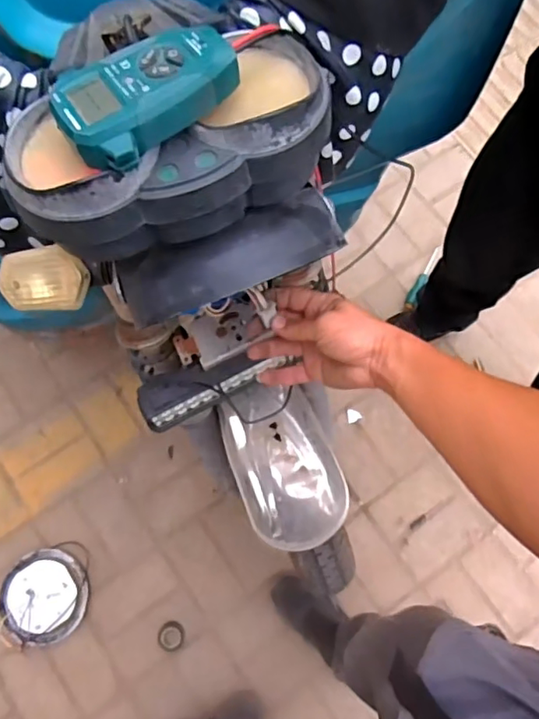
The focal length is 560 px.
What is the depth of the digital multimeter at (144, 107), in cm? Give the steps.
Edge pixels: (71, 141), (219, 34)
True size ≈ 10.6 cm
Size in the image = sqrt((219 - 71)^2 + (141 - 34)^2) = 183 px
Depth = focal length * true size / size in the image = 560 * 10.6 / 183 = 32.4 cm
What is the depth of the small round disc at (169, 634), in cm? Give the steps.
Edge pixels: (171, 620), (171, 652)
True size ≈ 6.7 cm
Size in the image = 652 - 620 = 32 px
Depth = focal length * true size / size in the image = 560 * 6.7 / 32 = 117.2 cm
